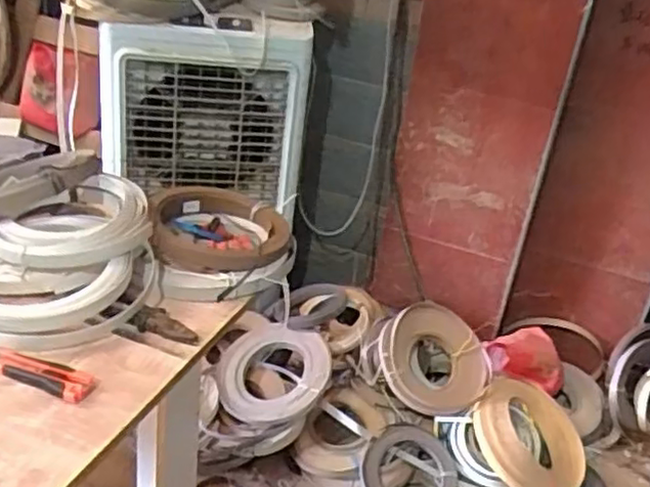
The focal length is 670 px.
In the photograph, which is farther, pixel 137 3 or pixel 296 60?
pixel 137 3

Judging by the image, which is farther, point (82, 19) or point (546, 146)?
point (82, 19)

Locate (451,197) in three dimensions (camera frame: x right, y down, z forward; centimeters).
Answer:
(36.6, -13.1, 192.5)

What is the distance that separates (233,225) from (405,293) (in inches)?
42.55

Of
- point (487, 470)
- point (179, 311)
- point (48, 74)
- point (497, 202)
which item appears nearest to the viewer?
point (179, 311)

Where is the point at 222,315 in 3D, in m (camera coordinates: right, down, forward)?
(-0.137, 0.097, 0.901)

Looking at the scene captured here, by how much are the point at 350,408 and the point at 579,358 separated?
2.390 ft

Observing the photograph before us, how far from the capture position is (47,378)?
75.2 centimetres

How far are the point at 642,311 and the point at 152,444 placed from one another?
57.15 inches

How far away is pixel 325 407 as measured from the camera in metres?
1.735

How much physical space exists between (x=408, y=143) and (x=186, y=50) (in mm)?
686

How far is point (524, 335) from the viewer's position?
6.265ft

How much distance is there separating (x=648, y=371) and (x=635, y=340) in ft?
0.309

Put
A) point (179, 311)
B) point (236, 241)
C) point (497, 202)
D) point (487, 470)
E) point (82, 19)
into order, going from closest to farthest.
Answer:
point (179, 311)
point (236, 241)
point (487, 470)
point (497, 202)
point (82, 19)

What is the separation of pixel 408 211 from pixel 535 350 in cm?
53.7

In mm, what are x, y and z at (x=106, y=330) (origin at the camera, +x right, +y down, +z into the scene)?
(-276, 111, 857)

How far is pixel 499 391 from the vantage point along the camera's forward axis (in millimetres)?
1757

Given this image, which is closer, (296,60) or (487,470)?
(487,470)

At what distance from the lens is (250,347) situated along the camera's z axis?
191.7 centimetres

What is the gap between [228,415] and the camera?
1.727 metres

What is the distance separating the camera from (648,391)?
6.137 ft

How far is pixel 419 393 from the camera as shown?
5.778 ft

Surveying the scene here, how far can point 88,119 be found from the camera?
7.738 ft
